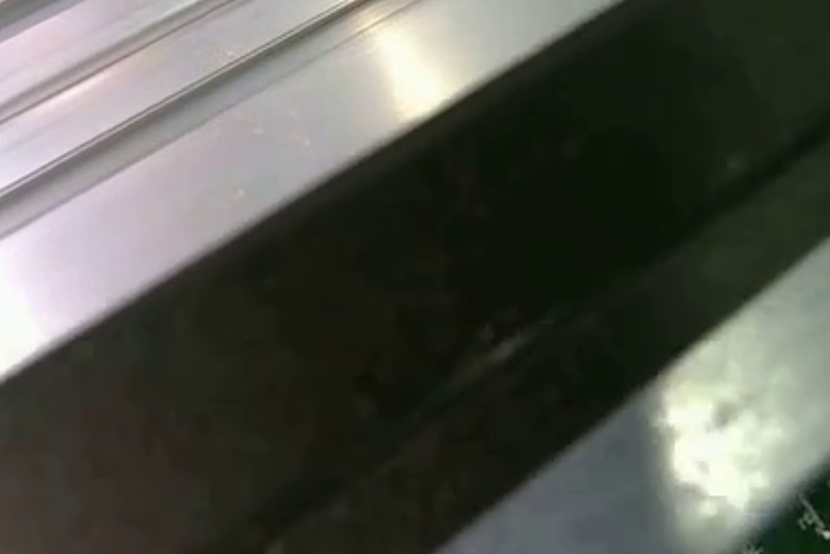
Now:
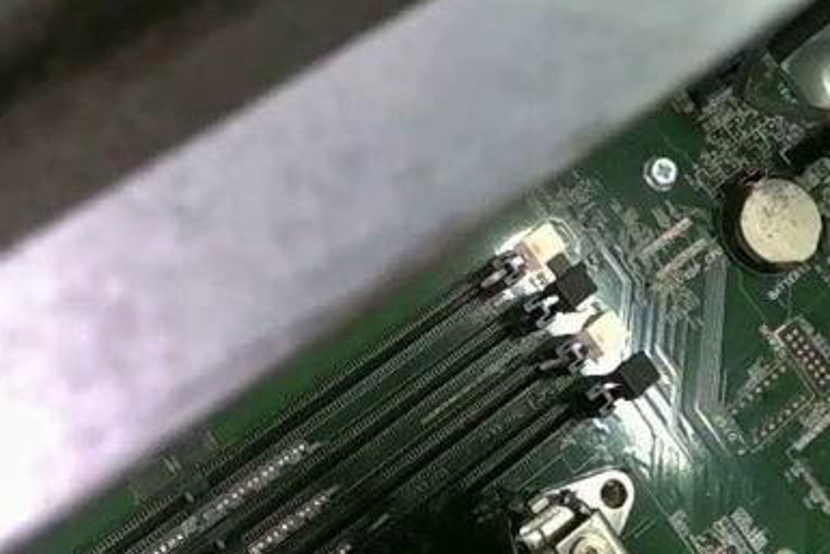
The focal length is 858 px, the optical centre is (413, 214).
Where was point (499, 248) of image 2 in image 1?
hidden
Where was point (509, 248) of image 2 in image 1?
hidden
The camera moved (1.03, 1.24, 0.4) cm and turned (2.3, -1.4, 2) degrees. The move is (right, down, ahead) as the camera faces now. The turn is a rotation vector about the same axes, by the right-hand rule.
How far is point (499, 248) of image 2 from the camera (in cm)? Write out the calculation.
In image 1: hidden, so can't triangulate
Depth ≈ 17.6 cm
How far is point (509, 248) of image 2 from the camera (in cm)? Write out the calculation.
In image 1: hidden, so can't triangulate
Depth ≈ 17.3 cm
